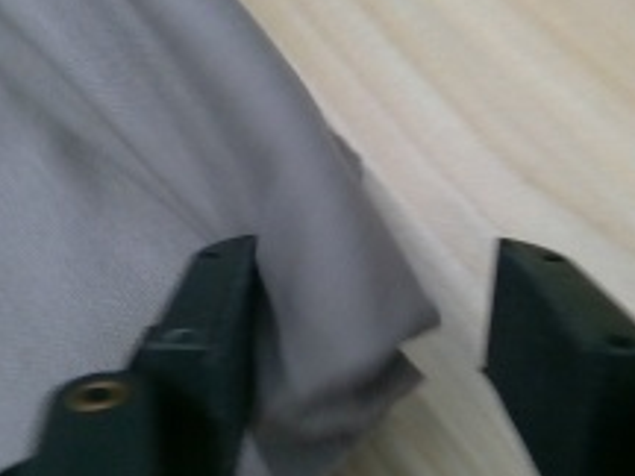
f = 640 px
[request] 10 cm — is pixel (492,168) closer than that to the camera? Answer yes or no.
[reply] no
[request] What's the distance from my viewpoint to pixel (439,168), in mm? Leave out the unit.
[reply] 156
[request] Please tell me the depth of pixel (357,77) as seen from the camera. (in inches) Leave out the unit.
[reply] 6.6
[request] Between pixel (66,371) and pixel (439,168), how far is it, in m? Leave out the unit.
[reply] 0.095
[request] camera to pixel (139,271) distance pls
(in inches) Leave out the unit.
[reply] 5.2
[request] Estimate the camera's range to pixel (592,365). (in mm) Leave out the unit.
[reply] 69
